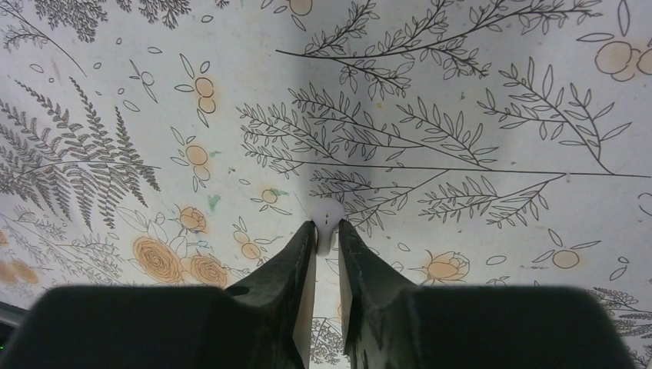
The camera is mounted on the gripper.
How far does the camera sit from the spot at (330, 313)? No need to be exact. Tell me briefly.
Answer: Close to 19 centimetres.
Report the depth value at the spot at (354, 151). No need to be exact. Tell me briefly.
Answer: Around 14 centimetres.
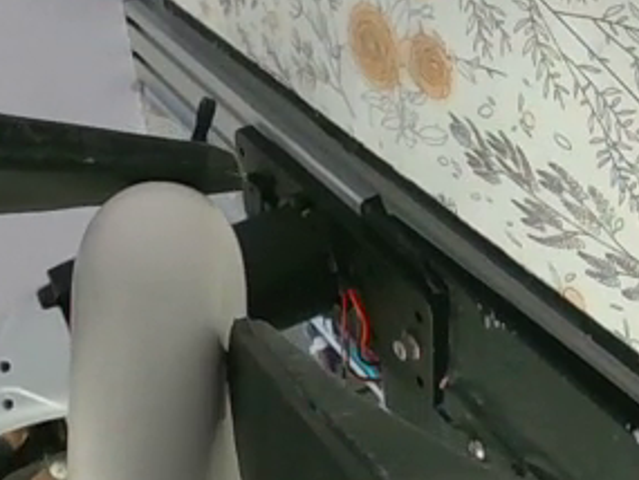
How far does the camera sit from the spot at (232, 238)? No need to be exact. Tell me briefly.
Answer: Close to 15 centimetres.
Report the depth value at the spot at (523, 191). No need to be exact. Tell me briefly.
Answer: Around 38 centimetres.
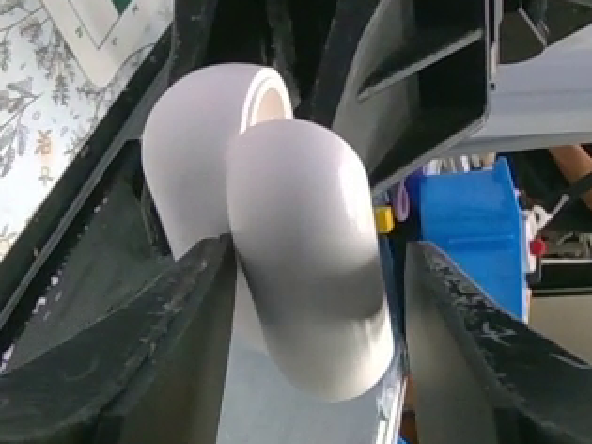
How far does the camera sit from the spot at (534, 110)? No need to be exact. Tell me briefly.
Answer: Close to 50 centimetres.
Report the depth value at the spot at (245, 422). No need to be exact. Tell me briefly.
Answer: Around 63 centimetres.
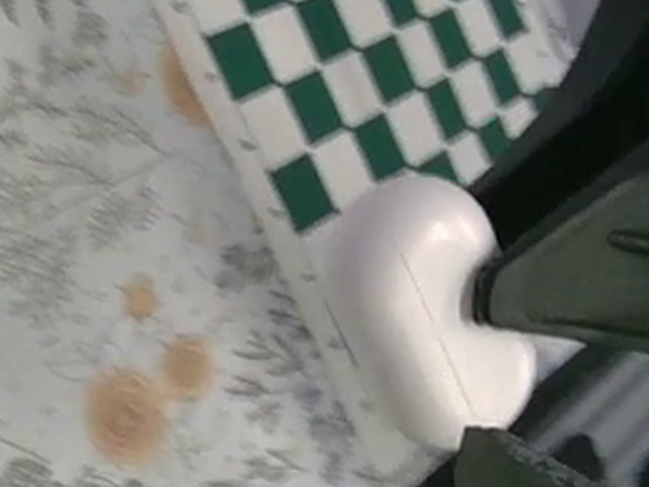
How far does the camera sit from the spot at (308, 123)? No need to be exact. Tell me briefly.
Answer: Close to 58 centimetres.
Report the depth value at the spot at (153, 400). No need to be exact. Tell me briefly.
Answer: Around 46 centimetres.
